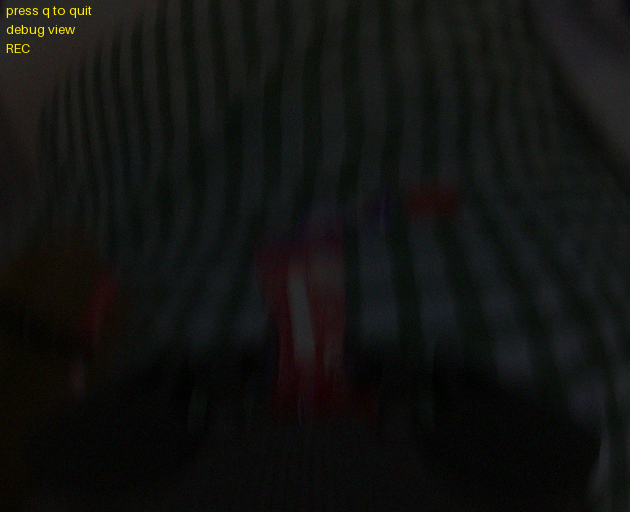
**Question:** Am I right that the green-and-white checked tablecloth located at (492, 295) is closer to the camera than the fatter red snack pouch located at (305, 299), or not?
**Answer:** No

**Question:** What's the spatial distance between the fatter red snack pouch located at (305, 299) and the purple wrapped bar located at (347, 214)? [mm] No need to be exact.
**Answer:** 224

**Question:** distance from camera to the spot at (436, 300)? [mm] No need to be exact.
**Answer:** 251

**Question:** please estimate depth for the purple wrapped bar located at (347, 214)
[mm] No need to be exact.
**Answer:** 352

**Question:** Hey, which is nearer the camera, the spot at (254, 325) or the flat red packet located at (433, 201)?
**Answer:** spot at (254, 325)

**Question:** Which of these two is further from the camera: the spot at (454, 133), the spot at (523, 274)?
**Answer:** spot at (454, 133)

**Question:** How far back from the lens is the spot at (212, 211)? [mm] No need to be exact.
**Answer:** 417

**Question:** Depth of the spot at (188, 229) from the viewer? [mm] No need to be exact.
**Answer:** 421

